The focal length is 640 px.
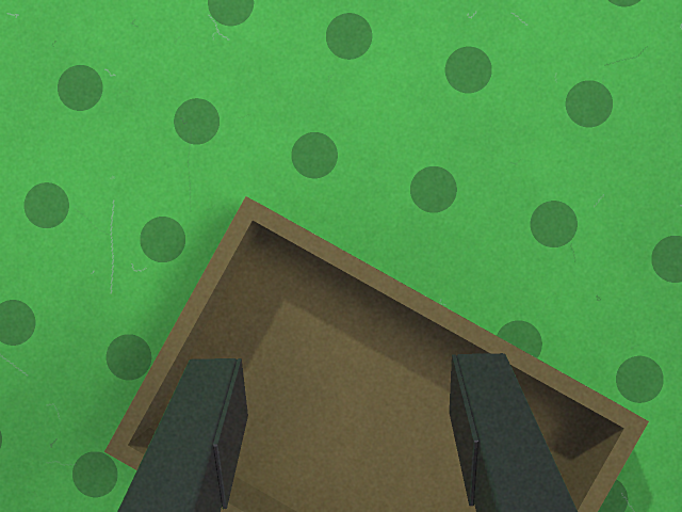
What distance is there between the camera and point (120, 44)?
16.8cm

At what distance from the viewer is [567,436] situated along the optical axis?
16.2 centimetres

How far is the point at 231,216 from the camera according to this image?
16.7 centimetres

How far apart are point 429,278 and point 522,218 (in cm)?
2.9

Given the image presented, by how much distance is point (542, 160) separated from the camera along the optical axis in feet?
0.541

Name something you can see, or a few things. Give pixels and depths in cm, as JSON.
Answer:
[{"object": "tray", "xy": [354, 382], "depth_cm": 16.3}]

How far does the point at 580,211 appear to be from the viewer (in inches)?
6.49

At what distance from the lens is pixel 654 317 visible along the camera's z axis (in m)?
0.164

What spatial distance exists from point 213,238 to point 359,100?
0.052 metres

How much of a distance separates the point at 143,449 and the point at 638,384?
0.410 feet

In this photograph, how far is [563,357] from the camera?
165 mm

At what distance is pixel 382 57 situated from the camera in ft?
0.545

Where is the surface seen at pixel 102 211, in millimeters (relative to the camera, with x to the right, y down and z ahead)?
(-63, -12, 168)

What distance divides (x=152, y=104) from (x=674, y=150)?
13.6cm

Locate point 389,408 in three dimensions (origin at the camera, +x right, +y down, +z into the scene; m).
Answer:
(0.012, 0.039, 0.163)
